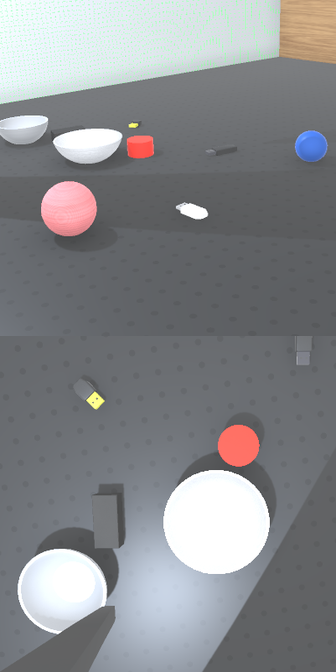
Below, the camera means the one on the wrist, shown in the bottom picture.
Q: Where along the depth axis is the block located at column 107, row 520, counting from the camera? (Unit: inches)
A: 16.5 inches
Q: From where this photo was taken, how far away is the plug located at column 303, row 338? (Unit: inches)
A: 14.8 inches
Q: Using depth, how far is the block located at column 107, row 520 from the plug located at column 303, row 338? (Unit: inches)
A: 10.2 inches
